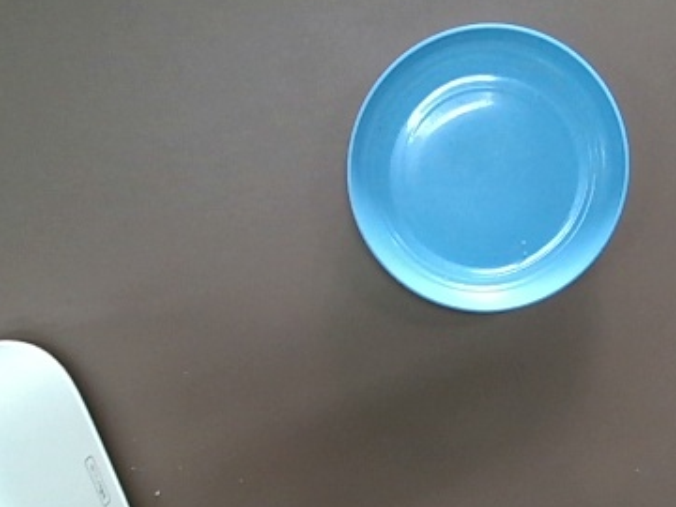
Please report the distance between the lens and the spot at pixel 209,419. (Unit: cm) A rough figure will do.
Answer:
around 56 cm
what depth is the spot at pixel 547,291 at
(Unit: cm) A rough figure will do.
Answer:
around 51 cm
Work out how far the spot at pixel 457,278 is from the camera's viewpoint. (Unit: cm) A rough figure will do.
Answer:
around 53 cm
